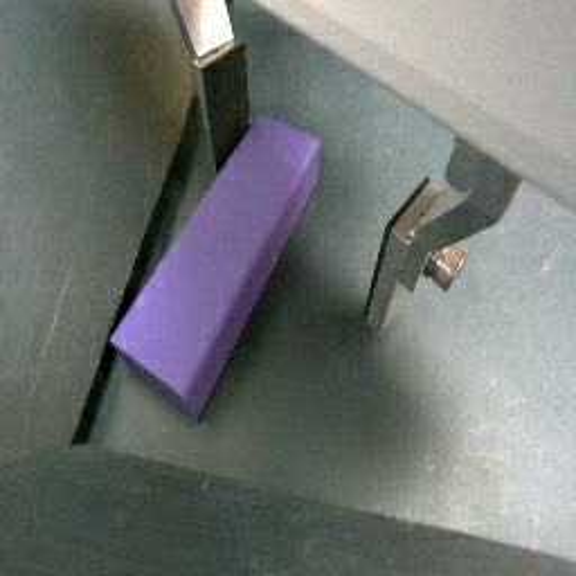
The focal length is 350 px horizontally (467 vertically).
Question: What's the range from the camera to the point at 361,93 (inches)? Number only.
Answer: 7.9

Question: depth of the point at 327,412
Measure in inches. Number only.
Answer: 5.0

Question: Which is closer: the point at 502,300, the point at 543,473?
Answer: point at 543,473

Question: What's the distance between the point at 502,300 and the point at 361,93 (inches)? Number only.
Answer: 4.5

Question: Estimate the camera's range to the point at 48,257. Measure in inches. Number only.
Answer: 4.7

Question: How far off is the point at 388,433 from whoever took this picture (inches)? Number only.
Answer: 4.9

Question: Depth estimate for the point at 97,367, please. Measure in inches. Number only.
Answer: 5.3

